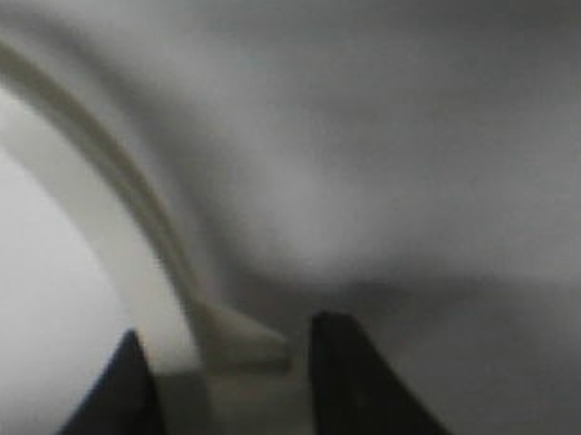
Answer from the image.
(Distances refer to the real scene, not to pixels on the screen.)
[request] Distance of pixel column 498, row 354 relative to pixel column 108, row 333? Tell me briefly.
[reply] approx 53 mm
[request] Depth reading at pixel column 222, row 42? Tell me briefly.
[reply] The camera is 121 mm from pixel column 222, row 42.
[request] Depth estimate for pixel column 97, row 131, please. Tell me briefly.
[reply] Close to 108 mm.
[request] Judging from the image, how far is pixel column 222, row 42 from pixel column 199, row 260? Tell me briefly.
[reply] My estimate is 30 mm.
[request] What's the straight distance from pixel column 97, row 131 over to pixel column 82, row 72? Tell me briefly.
[reply] That's roughly 17 mm.
[request] In this picture, how far from the camera is pixel column 498, row 354? Tell me briefly.
[reply] It's 130 mm away.
